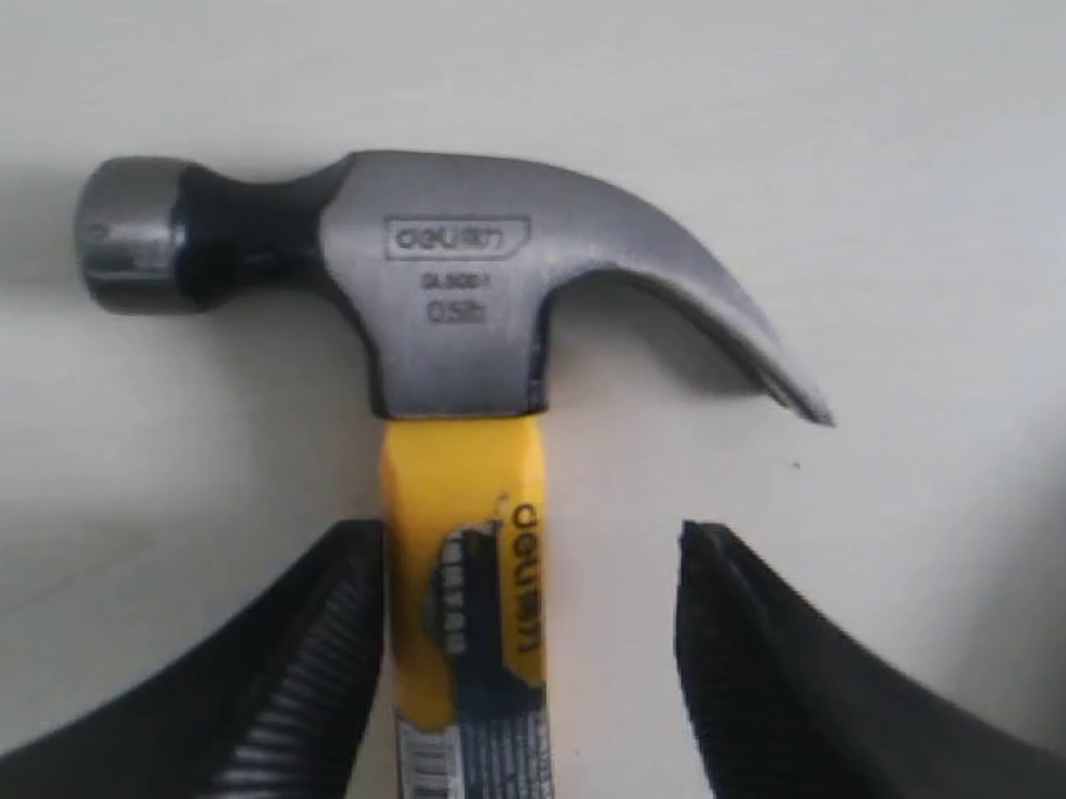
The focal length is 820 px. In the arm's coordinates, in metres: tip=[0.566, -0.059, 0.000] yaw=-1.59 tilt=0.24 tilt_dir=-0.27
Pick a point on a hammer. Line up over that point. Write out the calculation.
Hammer: at (445, 253)
Going straight down, the gripper lands at: (540, 576)
Error right in the image ≈ -0.013 m
Error up in the image ≈ 0.048 m
Image right, in the arm's axes = (cos(yaw), sin(yaw)) = (cos(-1.59), sin(-1.59)) = (-0.019, -1.000)
Image up, in the arm's axes = (-sin(yaw), cos(yaw)) = (1.000, -0.019)
Move = error right × image right + error up × image up = -0.013 × (-0.019, -1.000) + 0.048 × (1.000, -0.019) = (0.048, 0.012) m
Target = tip + move = (0.566, -0.059) + (0.048, 0.012) = (0.614, -0.047) m
Distance to move = √(0.048² + 0.012²) = 0.049 m
Lined up before the move (within 0.02 m)? 0.049 ≥ 0.02, so no
